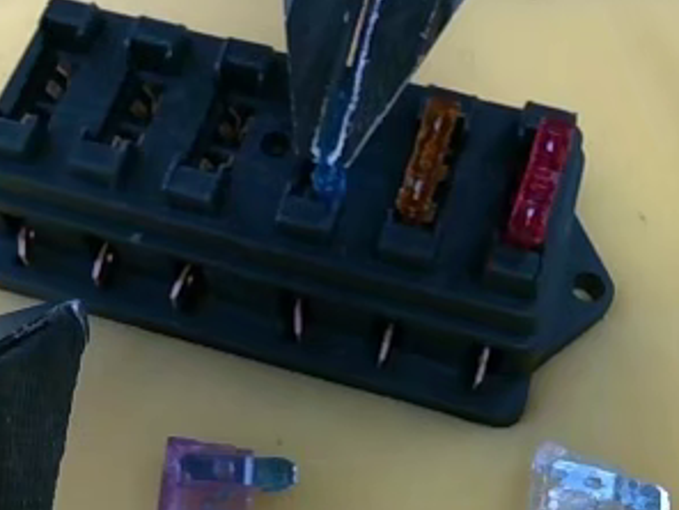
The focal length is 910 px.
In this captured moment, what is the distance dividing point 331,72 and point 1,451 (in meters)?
0.06

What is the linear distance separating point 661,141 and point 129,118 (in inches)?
3.97

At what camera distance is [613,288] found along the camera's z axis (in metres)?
0.15

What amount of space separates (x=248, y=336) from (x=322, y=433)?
0.77 inches

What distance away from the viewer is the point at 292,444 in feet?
0.47

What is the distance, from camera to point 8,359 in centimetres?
8.0

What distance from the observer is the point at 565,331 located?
0.15m

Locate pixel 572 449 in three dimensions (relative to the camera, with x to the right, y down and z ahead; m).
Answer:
(0.036, 0.030, 0.141)

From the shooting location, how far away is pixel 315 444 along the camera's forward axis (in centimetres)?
14.2

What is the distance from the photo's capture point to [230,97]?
0.494ft

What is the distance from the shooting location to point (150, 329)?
0.15 metres

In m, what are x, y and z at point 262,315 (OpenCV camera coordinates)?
(-0.012, 0.010, 0.147)

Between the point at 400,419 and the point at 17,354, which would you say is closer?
the point at 17,354

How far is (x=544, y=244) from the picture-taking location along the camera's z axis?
132 mm

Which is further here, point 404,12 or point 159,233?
point 159,233

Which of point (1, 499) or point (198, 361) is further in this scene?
point (198, 361)

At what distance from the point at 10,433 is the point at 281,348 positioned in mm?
70

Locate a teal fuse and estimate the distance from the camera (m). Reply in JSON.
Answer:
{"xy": [322, 178], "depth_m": 0.133}
